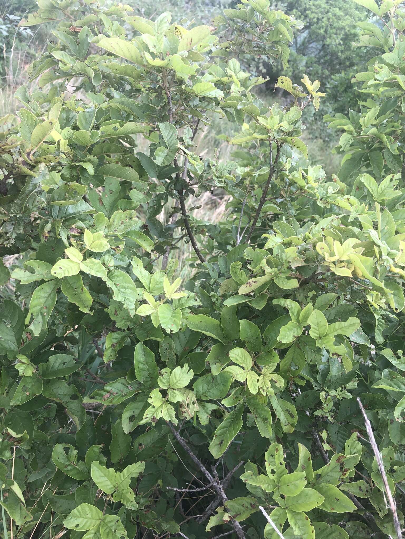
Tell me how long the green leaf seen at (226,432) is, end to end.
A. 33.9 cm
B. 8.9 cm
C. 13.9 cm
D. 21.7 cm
B

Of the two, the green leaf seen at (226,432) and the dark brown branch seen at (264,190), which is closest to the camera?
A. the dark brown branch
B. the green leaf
B

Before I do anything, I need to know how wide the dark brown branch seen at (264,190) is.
0.9 cm.

